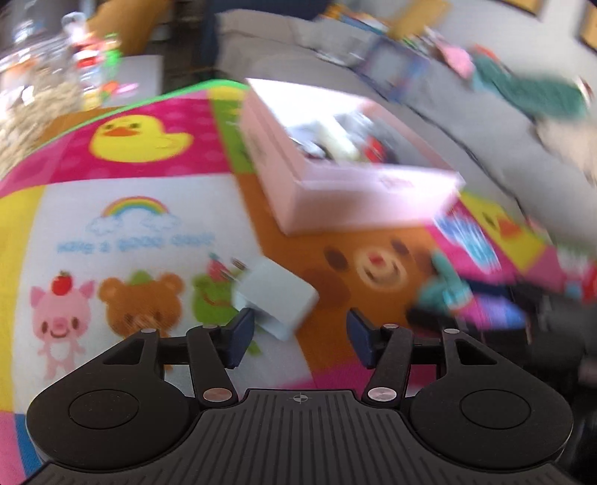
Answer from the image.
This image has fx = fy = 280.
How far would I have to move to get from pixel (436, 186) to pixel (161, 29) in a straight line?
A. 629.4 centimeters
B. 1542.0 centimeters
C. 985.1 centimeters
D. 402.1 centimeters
D.
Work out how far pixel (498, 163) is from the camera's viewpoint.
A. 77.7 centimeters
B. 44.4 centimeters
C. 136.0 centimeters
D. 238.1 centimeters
A.
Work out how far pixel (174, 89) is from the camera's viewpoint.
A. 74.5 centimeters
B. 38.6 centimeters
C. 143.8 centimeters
C.
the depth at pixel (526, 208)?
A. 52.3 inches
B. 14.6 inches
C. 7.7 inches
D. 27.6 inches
D.
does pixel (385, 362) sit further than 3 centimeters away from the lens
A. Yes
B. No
A.
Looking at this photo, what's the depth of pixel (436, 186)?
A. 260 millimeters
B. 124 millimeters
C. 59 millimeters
A.
